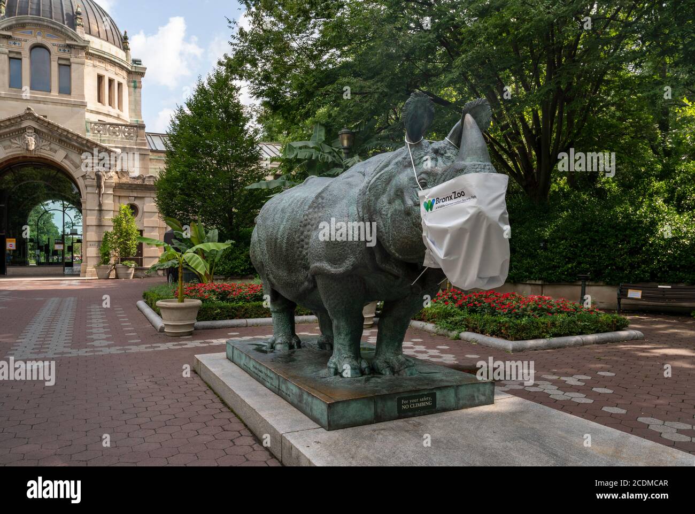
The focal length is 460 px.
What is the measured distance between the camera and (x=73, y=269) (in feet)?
113

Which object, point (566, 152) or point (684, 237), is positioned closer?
point (684, 237)

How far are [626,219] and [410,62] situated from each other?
8369 mm

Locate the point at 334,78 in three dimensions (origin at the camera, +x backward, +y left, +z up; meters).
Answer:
(-15.13, 0.43, 5.82)

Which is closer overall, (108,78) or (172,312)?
(172,312)

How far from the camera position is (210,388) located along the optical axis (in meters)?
5.66

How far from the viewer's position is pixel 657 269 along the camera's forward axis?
1410cm

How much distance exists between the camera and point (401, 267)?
3.50 meters

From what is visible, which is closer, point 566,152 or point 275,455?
point 275,455

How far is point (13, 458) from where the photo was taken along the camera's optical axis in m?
3.75

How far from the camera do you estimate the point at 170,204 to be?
21.3 m

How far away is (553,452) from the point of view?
3.02m

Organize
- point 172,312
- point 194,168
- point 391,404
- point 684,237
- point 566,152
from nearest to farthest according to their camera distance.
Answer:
point 391,404 → point 172,312 → point 684,237 → point 566,152 → point 194,168

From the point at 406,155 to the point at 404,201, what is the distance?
337mm

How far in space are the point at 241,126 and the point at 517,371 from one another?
713 inches

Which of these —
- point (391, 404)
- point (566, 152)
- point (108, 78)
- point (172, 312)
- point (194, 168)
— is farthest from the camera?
point (108, 78)

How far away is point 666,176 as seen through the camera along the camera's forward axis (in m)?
15.5

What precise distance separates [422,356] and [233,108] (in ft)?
57.1

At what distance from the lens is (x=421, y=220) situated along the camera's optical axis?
3047 millimetres

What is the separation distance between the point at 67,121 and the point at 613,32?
113ft

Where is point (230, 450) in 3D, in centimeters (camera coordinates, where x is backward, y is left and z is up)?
(-383, 97, -160)

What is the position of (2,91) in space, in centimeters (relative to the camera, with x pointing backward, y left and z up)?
(-3256, 2423, 1162)

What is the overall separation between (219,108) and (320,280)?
64.8 feet
